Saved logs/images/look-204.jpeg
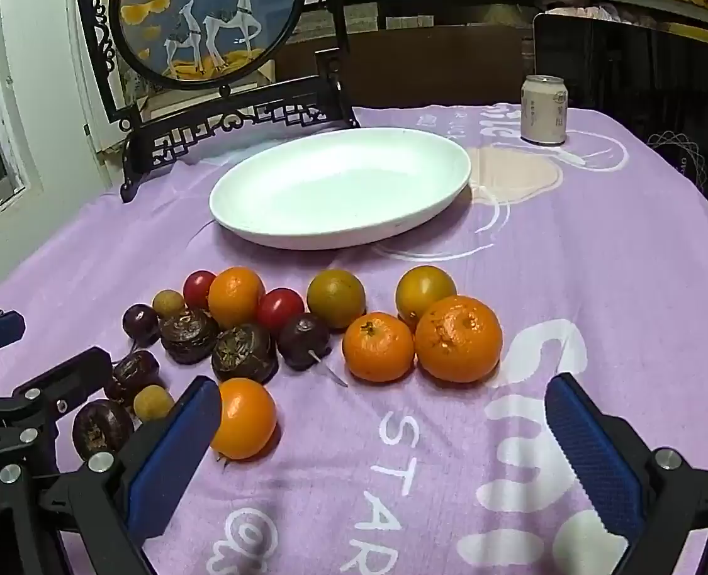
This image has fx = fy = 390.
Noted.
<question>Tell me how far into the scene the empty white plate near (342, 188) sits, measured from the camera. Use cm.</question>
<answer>about 39.4 centimetres</answer>
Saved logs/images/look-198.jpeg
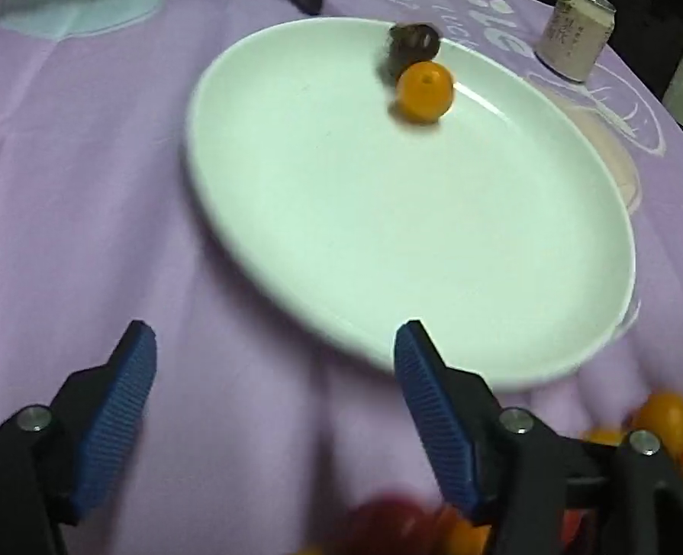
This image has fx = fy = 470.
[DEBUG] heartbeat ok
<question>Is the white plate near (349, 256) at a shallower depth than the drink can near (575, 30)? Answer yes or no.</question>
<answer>yes</answer>
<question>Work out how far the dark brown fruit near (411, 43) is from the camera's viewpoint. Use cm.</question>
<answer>about 27.5 centimetres</answer>
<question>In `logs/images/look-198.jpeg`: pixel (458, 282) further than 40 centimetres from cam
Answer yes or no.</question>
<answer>no</answer>
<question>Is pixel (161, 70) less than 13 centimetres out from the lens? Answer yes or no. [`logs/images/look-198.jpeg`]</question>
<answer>no</answer>
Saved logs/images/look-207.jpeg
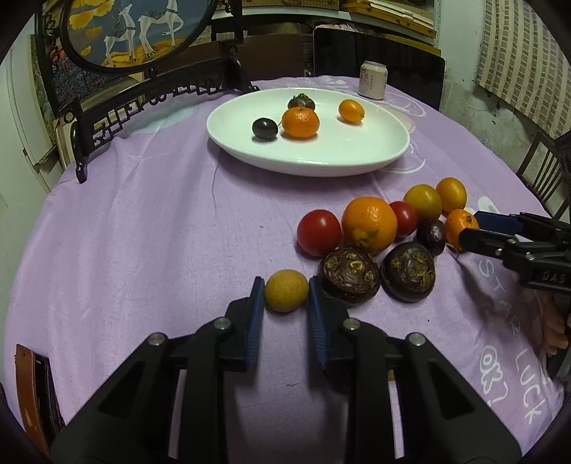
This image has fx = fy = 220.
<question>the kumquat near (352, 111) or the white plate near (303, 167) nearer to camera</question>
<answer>the white plate</answer>
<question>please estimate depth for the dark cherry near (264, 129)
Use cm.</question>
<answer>about 23.5 centimetres</answer>
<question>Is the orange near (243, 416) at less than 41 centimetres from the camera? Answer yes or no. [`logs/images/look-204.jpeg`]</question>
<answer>yes</answer>
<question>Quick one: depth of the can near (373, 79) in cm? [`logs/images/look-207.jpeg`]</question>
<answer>about 38.2 centimetres</answer>
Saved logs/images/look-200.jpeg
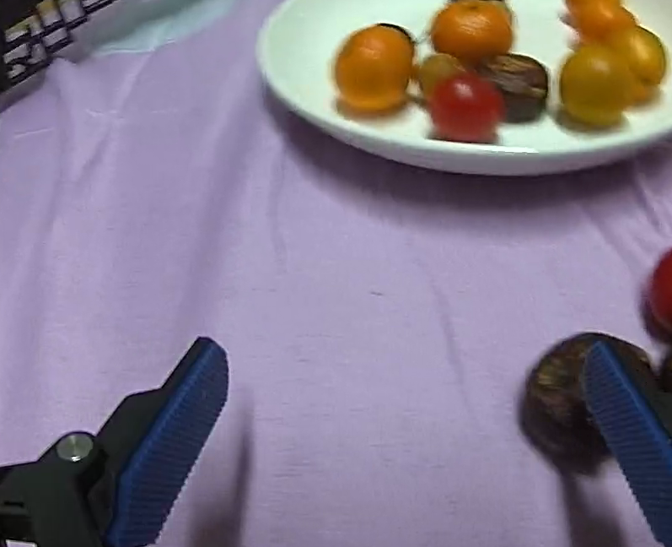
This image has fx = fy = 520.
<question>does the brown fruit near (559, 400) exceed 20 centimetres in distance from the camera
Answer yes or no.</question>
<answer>no</answer>
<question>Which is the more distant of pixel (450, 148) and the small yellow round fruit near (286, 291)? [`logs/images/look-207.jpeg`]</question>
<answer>pixel (450, 148)</answer>
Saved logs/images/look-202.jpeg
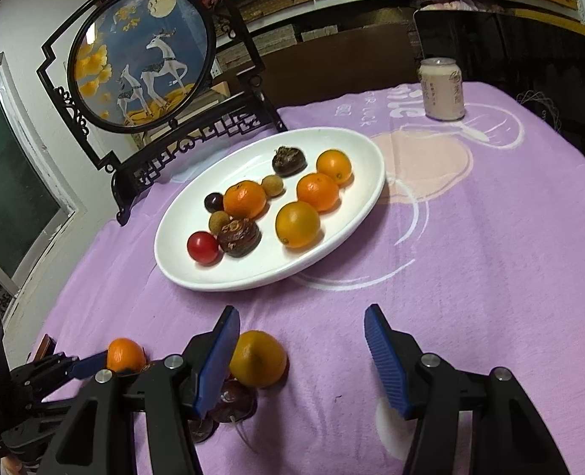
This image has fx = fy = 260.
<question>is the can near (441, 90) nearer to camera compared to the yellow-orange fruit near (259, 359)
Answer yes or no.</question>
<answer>no</answer>
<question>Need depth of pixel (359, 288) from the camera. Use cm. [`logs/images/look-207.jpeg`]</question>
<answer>about 11.8 centimetres</answer>
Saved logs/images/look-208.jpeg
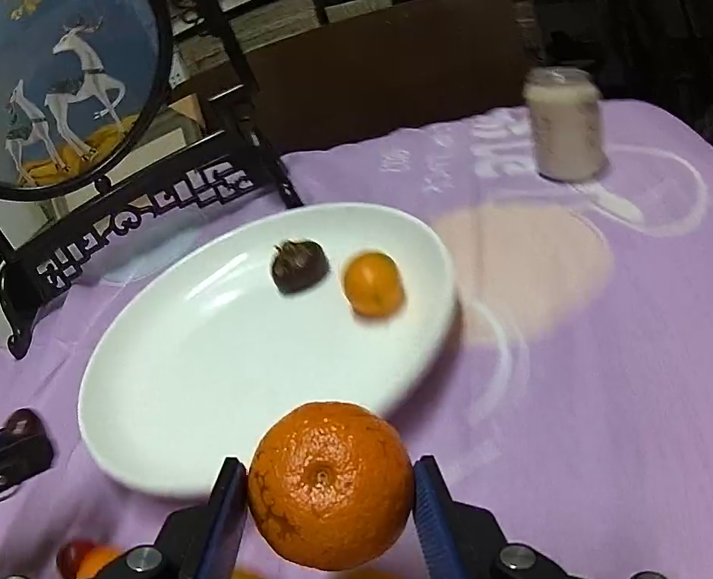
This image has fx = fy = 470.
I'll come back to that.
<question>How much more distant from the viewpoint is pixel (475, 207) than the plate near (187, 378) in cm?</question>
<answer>about 7.3 centimetres</answer>
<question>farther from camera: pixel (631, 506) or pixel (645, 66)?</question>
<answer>pixel (645, 66)</answer>
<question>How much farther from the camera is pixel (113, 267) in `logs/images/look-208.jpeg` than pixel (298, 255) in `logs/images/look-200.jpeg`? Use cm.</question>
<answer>32.4 centimetres</answer>
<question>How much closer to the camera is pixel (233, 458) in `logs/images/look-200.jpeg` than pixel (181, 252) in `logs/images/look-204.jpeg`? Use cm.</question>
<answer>19.0 centimetres</answer>
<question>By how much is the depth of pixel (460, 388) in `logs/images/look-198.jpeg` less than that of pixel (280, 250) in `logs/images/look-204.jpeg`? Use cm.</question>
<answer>22.6 centimetres</answer>
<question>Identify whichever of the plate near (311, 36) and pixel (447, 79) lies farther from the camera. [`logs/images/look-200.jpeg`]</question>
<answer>the plate near (311, 36)</answer>
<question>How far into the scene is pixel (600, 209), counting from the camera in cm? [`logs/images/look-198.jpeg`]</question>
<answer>about 26.1 centimetres</answer>
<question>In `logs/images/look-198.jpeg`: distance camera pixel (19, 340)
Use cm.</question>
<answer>about 15.2 centimetres</answer>
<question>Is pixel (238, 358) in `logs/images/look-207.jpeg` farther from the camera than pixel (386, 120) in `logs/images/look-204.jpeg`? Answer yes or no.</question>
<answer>no</answer>
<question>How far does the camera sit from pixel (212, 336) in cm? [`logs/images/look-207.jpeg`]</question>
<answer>about 7.1 centimetres</answer>
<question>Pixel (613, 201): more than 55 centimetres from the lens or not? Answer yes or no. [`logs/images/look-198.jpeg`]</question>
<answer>no</answer>
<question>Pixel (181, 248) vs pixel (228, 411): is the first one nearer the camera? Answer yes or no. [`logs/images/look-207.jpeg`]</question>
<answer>no</answer>
